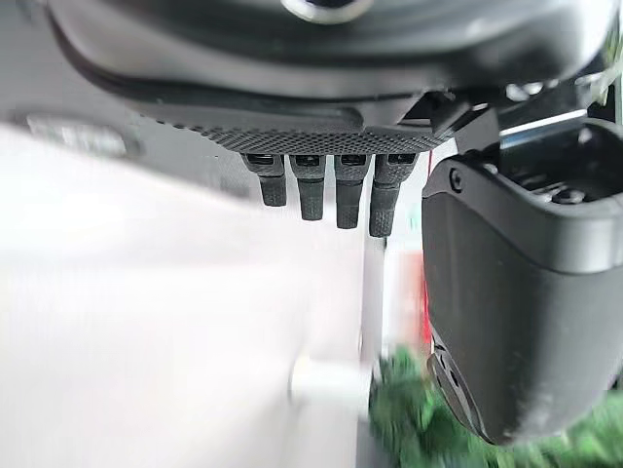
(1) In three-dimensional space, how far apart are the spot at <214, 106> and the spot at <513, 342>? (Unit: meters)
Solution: around 0.079 m
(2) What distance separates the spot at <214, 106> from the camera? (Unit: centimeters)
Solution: around 5.7 cm
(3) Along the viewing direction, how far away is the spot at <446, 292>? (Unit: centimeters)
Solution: around 8.5 cm
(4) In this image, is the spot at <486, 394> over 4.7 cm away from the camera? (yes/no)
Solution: yes
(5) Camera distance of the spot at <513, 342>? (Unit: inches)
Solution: around 2.6 in
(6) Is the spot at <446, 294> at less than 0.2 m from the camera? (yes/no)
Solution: yes
